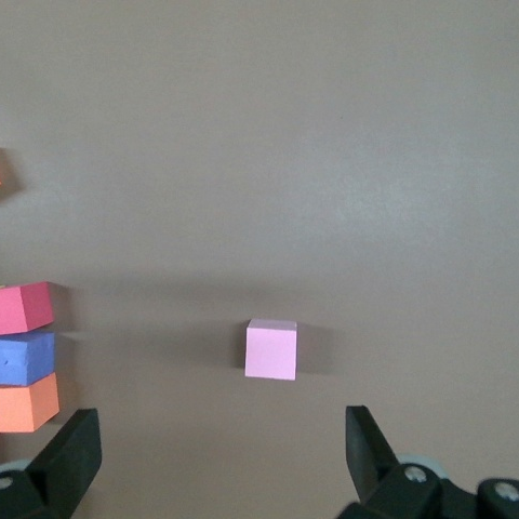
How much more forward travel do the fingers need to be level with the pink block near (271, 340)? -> About 325 mm
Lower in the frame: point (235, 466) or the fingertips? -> Point (235, 466)
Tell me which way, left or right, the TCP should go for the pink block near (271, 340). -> Right
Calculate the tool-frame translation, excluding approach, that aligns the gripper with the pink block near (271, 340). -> Right: 38 mm, down: 71 mm
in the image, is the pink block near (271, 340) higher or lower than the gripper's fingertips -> Higher
